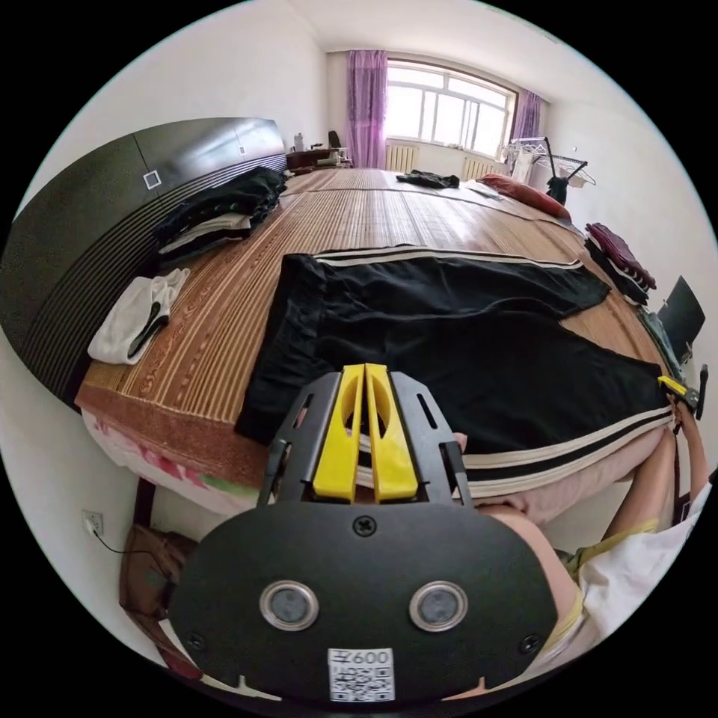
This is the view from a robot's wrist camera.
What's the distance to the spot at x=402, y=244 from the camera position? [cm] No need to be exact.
It's about 62 cm away.
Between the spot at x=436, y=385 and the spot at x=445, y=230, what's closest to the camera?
The spot at x=436, y=385 is nearer the lens.
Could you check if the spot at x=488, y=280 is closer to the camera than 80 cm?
yes
